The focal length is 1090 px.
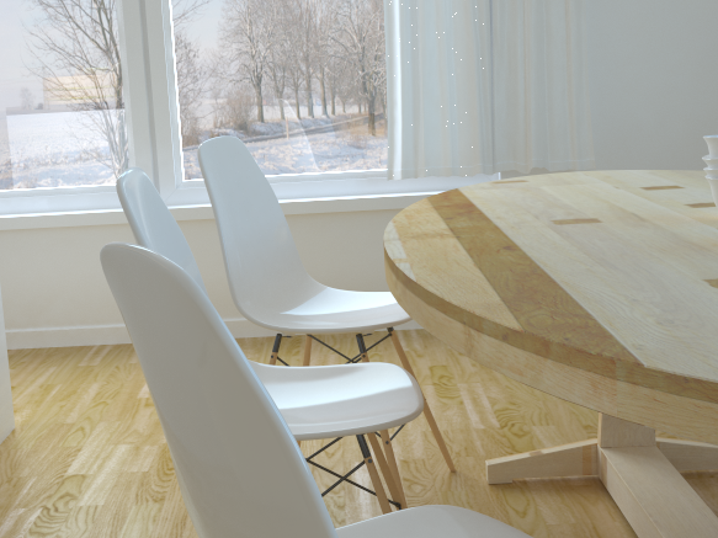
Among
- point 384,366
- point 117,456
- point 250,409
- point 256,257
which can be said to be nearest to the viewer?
point 250,409

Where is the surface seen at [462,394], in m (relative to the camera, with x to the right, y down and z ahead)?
(0.33, 0.40, 3.51)

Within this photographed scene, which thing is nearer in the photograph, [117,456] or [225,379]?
[225,379]

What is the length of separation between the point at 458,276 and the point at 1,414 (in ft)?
6.67

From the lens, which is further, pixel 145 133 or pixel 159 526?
pixel 145 133

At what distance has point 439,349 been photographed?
4.08 m

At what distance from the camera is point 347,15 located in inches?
168

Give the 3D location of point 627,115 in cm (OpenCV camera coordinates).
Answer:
(104, -60, 427)

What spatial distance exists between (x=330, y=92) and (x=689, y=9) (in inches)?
55.2

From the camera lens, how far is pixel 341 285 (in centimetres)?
436

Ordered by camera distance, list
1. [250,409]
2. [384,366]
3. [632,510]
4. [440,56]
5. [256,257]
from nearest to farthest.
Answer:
1. [250,409]
2. [384,366]
3. [632,510]
4. [256,257]
5. [440,56]

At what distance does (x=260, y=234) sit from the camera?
2.77m

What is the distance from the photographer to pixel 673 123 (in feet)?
14.0

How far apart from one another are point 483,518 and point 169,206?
311 cm

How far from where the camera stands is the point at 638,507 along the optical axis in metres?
2.39

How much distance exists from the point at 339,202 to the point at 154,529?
1.94 meters

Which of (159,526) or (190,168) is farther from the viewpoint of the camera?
(190,168)

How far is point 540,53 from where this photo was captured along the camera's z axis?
4.12 meters

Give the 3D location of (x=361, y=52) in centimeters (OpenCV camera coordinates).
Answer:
(1, -85, 429)

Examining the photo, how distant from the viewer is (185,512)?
2661mm

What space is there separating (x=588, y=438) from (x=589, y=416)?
192 mm

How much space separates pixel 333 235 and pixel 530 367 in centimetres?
302

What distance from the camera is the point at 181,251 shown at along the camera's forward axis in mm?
2046
